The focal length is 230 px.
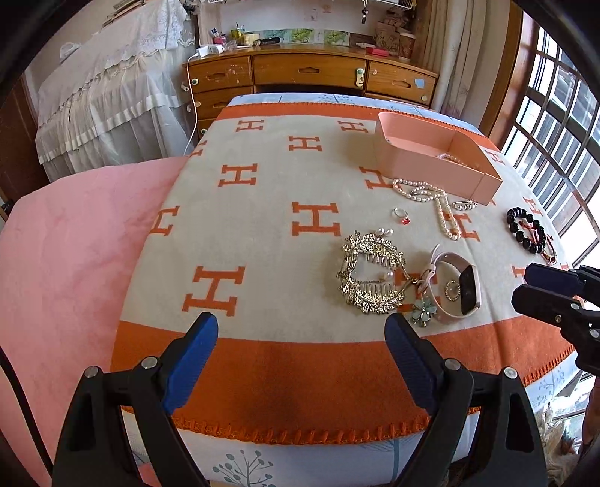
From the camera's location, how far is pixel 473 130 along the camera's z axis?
1.368ft

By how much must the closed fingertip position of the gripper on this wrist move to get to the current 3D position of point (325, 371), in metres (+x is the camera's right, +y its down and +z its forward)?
(0.019, 0.048, 0.015)

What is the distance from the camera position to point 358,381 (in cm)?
14.1

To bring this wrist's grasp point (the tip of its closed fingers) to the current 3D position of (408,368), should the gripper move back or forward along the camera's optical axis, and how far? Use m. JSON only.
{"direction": "back", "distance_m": 0.051}

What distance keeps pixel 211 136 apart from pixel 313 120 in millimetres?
176

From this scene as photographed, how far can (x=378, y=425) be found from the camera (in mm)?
121

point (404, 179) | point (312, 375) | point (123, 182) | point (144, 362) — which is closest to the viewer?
point (144, 362)

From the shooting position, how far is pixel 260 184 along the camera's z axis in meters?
0.251

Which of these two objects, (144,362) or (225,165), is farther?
(225,165)

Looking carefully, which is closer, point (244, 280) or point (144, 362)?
point (144, 362)

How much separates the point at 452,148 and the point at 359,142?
0.177 metres

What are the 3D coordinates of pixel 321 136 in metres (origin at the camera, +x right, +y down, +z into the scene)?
(0.034, -0.179, 0.318)

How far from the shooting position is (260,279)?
0.186 meters

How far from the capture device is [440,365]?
67 millimetres

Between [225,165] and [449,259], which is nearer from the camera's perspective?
[449,259]

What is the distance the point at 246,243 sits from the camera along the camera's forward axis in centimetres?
20.7

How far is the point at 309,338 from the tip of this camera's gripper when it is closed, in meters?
0.040

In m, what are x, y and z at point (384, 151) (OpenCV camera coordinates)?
(0.103, -0.123, 0.244)

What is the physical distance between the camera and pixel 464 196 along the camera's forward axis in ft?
0.810

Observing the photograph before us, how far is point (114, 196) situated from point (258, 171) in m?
0.478

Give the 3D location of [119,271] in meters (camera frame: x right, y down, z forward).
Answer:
(-0.338, 0.032, 0.338)

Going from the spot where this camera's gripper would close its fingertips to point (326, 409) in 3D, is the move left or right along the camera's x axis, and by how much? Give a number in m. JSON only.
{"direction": "right", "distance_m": 0.019}

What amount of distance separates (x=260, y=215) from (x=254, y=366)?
141 mm

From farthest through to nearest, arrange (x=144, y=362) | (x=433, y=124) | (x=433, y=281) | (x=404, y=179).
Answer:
(x=433, y=124) → (x=404, y=179) → (x=433, y=281) → (x=144, y=362)

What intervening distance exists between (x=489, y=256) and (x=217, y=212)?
308 mm

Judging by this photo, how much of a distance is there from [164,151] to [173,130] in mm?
127

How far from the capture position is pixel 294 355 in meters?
0.153
